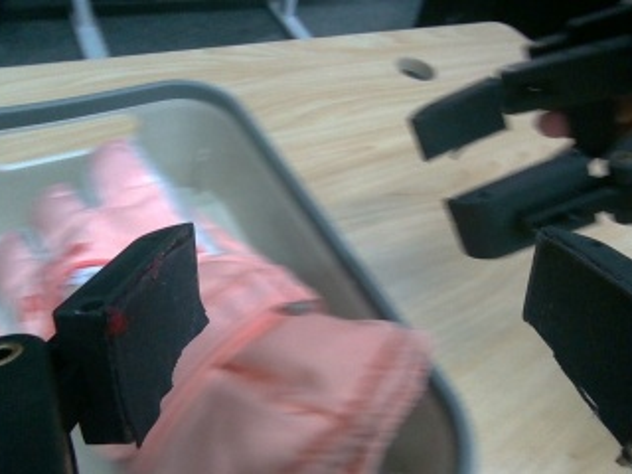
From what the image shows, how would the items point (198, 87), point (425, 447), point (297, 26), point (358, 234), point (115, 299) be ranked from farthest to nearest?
1. point (297, 26)
2. point (358, 234)
3. point (198, 87)
4. point (425, 447)
5. point (115, 299)

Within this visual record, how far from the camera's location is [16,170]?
24.8cm

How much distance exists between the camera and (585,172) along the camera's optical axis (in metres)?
0.121

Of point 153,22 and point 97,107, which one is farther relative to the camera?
point 153,22

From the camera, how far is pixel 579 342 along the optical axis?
0.081 metres

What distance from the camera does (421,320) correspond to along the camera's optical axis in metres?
0.296

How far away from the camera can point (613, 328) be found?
0.237 ft

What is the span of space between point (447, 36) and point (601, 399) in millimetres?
617

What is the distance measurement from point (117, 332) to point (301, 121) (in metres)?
0.365

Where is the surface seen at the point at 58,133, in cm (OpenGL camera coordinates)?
(-15.2, 6.1, -25.4)

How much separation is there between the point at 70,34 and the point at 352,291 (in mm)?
1626

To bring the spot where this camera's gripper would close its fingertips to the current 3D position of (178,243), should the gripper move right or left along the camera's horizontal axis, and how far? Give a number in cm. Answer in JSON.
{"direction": "left", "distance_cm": 4.0}

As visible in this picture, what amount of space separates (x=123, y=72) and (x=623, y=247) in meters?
0.491

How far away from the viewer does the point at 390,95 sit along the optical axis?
0.468m

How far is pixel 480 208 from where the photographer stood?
0.405 feet

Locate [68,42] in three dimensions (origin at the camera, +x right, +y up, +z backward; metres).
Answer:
(-0.805, 0.632, -1.398)

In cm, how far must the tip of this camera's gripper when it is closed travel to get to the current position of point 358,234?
22.3

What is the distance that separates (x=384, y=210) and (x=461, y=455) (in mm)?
221

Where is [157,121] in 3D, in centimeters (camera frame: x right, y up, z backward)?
(-10.1, 7.4, -27.5)

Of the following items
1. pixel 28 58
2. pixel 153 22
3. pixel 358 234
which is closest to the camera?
pixel 358 234

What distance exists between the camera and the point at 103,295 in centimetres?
6.9

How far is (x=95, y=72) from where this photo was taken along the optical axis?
39.5cm

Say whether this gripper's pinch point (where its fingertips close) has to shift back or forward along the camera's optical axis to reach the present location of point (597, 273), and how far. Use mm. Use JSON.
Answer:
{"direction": "back", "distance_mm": 38}

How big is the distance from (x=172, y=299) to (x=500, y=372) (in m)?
0.260

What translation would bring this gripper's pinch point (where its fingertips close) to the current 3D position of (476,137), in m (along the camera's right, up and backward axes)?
(0.062, 0.053, -0.080)

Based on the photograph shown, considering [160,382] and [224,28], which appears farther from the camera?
[224,28]

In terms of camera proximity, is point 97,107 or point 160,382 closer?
point 160,382
